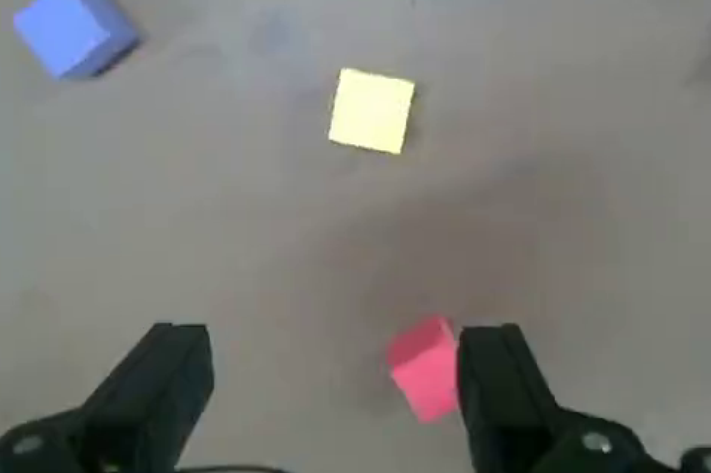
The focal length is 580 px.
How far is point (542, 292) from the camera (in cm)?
56.3
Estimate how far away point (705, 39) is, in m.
0.521
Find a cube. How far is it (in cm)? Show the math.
Position in the image: (75, 27)
Edge pixels: (39, 57), (113, 0)
Apparent span = sqrt((113 - 39)**2 + (57 - 0)**2) = 93 px
Actual span ~ 8.2 cm
Distance = focal length * actual span / apparent span = 580 * 8.2 / 93 = 51.1 cm
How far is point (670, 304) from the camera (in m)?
0.564
